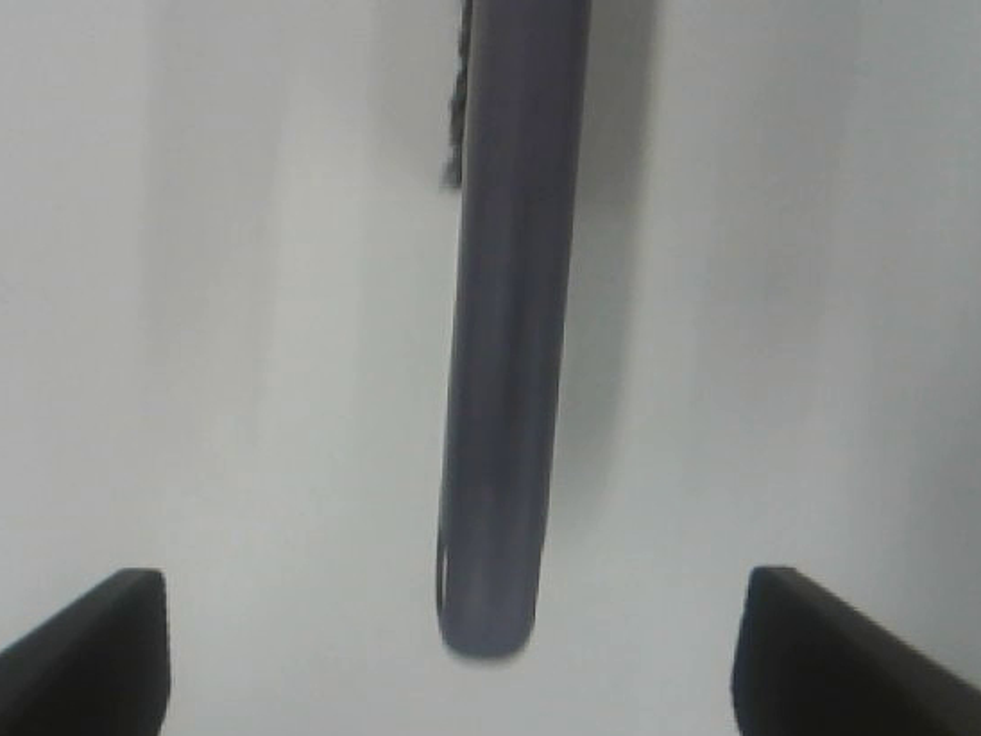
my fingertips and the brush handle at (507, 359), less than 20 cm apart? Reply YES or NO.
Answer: YES.
